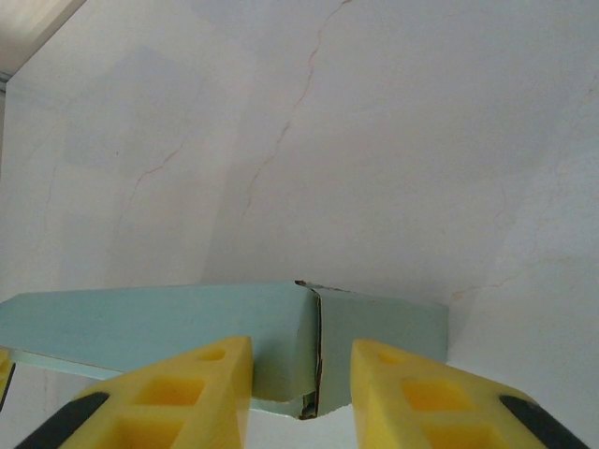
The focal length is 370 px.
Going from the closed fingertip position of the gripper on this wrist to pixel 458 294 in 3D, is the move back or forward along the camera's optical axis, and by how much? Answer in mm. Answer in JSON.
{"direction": "forward", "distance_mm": 101}

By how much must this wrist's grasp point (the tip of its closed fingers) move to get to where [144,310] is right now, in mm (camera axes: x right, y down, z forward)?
(-57, -3, 39)

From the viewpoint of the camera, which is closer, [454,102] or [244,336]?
[244,336]

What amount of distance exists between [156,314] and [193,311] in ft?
0.063

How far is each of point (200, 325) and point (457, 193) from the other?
155mm

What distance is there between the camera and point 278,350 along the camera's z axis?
0.299 ft

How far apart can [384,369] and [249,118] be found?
0.259m

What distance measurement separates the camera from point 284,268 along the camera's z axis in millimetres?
261

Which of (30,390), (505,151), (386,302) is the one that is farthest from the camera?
(30,390)

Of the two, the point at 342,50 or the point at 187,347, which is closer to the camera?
the point at 187,347

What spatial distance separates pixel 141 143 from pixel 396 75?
27.4 centimetres

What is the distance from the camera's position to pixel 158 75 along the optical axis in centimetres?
38.1

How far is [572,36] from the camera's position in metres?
0.179

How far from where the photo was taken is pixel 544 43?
0.185 metres

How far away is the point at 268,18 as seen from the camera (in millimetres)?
299

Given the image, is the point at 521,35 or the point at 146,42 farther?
the point at 146,42

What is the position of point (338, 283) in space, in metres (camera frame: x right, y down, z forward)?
(0.026, 0.038, 0.236)

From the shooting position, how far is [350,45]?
251 mm

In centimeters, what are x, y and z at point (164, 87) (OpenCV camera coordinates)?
(-13.6, -14.0, 37.3)

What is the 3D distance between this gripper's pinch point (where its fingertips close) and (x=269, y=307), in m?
0.016

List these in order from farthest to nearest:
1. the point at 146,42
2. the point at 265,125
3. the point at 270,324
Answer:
the point at 146,42, the point at 265,125, the point at 270,324

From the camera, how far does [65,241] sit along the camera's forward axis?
459 millimetres

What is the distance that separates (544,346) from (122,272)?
363 millimetres

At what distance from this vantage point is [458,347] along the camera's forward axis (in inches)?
7.57

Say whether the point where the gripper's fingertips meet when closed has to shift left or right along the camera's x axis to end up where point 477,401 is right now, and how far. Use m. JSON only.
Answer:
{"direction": "right", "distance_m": 0.029}

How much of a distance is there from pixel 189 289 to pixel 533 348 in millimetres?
161

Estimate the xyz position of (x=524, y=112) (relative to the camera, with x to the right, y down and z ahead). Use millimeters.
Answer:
(116, -57, 186)
